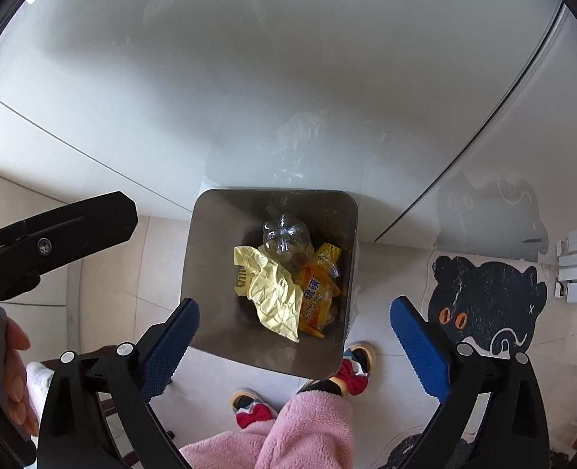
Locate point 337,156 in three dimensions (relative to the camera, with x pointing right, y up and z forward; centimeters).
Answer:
(3.7, 6.0, 17.1)

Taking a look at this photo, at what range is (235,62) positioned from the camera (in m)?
0.09

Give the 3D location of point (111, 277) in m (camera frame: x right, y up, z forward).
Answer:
(-0.695, -0.169, 0.723)

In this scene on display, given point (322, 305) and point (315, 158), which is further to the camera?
point (322, 305)

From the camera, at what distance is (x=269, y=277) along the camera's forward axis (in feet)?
1.00

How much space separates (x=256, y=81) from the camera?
10.2cm

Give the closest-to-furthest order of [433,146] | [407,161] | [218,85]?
[218,85]
[433,146]
[407,161]

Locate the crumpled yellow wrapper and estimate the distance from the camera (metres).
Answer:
(274,290), 0.303 metres

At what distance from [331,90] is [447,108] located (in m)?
0.06

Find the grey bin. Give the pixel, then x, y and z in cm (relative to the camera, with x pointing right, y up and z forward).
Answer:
[213,274], at (-10.4, -5.5, 31.0)

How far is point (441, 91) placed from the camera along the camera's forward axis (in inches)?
3.15

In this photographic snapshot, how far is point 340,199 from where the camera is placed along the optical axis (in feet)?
0.81

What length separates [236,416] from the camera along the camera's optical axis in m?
0.50

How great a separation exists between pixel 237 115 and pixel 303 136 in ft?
0.15

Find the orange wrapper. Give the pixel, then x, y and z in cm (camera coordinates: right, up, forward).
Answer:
[315,301], at (3.8, -9.3, 31.8)

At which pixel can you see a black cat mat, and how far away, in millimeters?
(486, 301), 481 millimeters

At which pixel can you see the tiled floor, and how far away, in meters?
(112, 290), 0.713 meters

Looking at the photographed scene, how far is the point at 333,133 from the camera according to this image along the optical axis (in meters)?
0.14

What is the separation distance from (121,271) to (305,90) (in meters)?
0.90

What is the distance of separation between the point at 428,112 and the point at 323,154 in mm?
90

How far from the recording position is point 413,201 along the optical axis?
0.756 feet

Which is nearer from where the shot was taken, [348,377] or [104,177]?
[104,177]

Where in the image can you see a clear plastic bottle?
[286,238]
